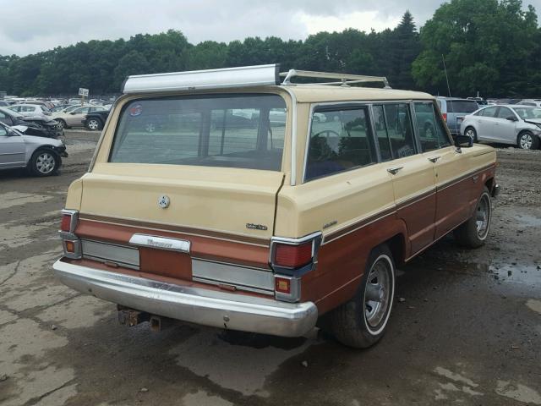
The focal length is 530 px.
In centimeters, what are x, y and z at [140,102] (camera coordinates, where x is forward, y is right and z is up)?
(393, -97, 75)

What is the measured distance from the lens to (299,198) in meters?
3.01

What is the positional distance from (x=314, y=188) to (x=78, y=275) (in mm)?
1754

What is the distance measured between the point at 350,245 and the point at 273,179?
69cm

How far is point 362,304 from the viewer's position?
3660 mm

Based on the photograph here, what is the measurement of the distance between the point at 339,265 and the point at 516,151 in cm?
1480

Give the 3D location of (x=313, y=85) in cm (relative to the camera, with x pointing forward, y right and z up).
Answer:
(389, 32, 87)

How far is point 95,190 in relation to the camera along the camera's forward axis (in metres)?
3.65

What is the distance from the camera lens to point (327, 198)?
126 inches

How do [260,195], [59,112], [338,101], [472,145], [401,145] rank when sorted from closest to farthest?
[260,195] < [338,101] < [401,145] < [472,145] < [59,112]

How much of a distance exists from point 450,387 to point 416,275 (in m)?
2.20

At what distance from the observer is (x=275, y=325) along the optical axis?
2941 millimetres

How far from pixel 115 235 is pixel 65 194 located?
7.65 metres

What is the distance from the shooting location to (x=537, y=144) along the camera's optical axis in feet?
54.8

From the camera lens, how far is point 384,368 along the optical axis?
3586 mm

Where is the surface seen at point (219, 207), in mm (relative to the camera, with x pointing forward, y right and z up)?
(3174, -309, -28)

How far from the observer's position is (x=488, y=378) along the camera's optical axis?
135 inches

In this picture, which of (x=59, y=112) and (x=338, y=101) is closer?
(x=338, y=101)

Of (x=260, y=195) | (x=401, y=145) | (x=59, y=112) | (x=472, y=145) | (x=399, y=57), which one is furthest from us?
(x=399, y=57)

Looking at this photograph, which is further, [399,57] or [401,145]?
[399,57]

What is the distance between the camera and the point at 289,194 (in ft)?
9.87

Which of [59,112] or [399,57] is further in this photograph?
[399,57]

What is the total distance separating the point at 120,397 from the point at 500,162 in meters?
12.8
